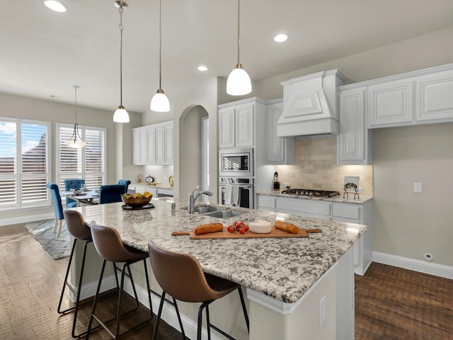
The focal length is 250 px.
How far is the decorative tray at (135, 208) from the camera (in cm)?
258.2
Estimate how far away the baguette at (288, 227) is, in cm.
159.8
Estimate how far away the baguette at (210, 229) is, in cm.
160.4
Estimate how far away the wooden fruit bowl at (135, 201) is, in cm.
253.1
